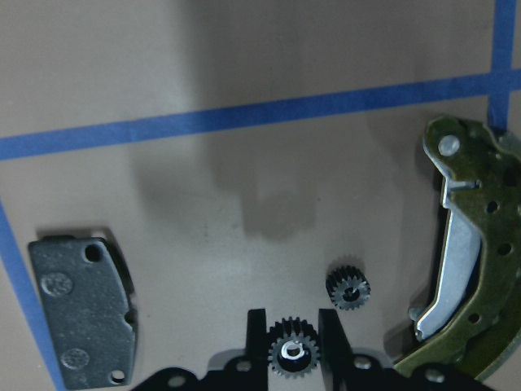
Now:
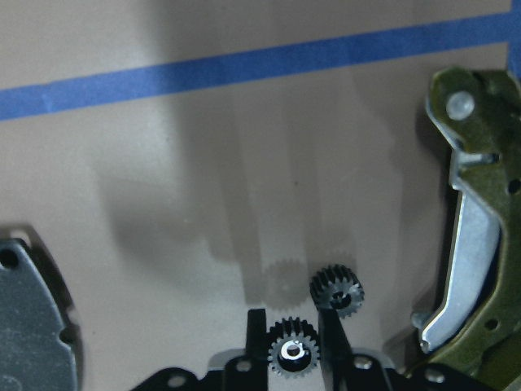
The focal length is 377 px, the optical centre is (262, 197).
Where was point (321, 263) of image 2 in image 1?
[336, 264]
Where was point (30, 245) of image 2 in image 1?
[108, 243]
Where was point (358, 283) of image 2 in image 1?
[366, 280]
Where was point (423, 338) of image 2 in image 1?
[418, 328]
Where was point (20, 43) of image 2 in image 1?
[116, 89]
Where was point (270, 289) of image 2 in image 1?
[294, 284]
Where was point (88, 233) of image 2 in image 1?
[153, 234]
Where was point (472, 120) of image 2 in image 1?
[458, 156]
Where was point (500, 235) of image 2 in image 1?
[481, 245]
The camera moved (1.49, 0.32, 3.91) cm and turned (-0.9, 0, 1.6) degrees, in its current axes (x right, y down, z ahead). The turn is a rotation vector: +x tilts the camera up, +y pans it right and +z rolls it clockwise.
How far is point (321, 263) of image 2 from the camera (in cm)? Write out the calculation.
Same point in image 1: (336, 264)
Lens distortion: small
Without the rotation = (336, 264) rotated by (0.9, 0, -1.6) degrees = (338, 256)
Disparity in x = 338 - 321 = 17 px
Pixels from centre = 338 - 262 = 76 px
Depth = (focal length * move right - pixels from centre * move ahead) / disparity = (377 * 1.49 - 76 * 3.91) / 17 = (561.73 - 297.16) / 17 = 264.57 / 17 = 15.6 cm
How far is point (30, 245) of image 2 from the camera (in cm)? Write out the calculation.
Same point in image 1: (108, 243)
Lens distortion: small
Without the rotation = (108, 243) rotated by (0.9, 0, -1.6) degrees = (110, 241)
Disparity in x = 110 - 30 = 80 px
Pixels from centre = 110 - 262 = -152 px
Depth = (focal length * move right - pixels from centre * move ahead) / disparity = (377 * 1.49 - (-152) * 3.91) / 80 = (561.73 - (-594.32)) / 80 = 1156.05 / 80 = 14.5 cm
